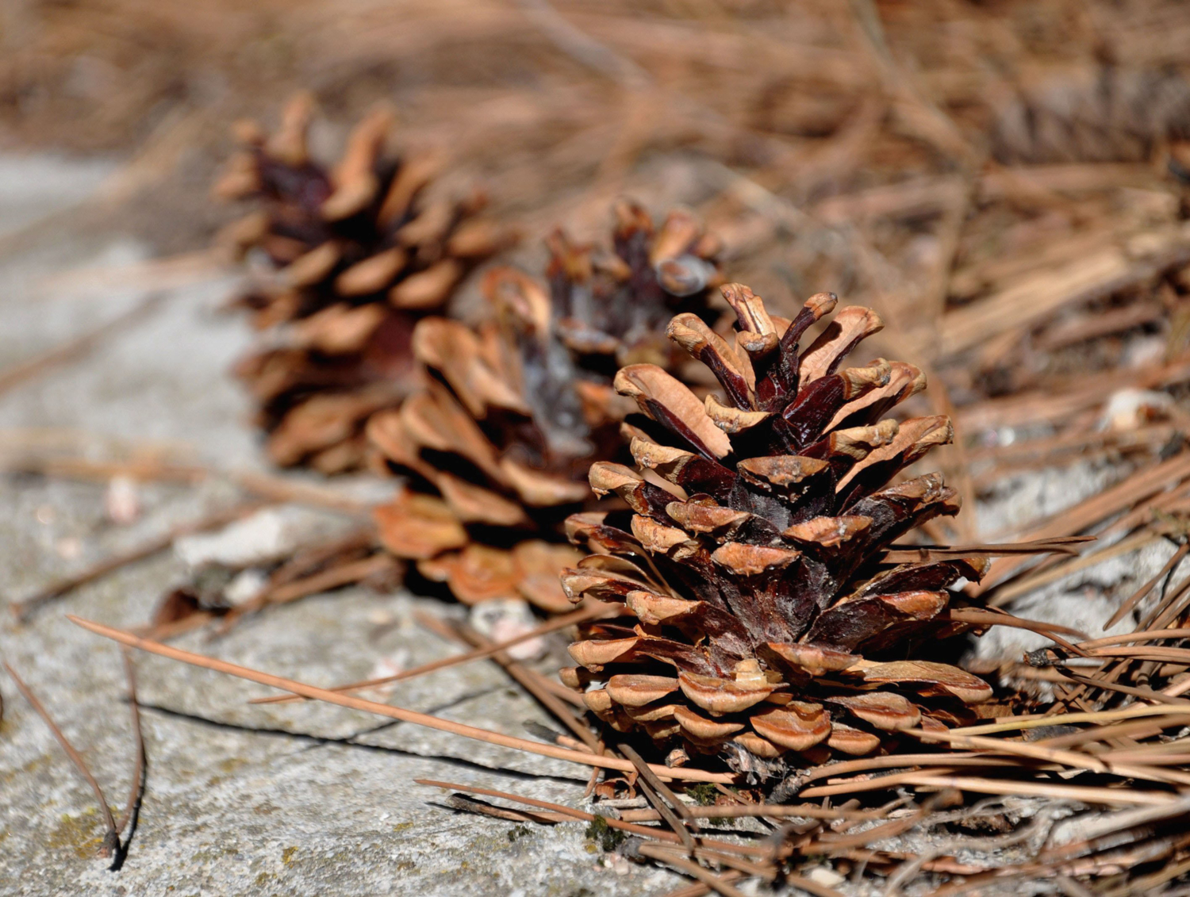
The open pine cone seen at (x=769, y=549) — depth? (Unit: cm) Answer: 19.0 centimeters or so.
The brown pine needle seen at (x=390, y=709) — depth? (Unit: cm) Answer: 21.6 centimeters or so.
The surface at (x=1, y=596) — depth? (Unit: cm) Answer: 26.6 centimeters or so.
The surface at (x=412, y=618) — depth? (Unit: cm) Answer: 26.3 centimeters or so.
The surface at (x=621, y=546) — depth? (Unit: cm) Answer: 20.7 centimeters or so.
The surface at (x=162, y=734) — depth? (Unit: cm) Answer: 22.7 centimeters or so.
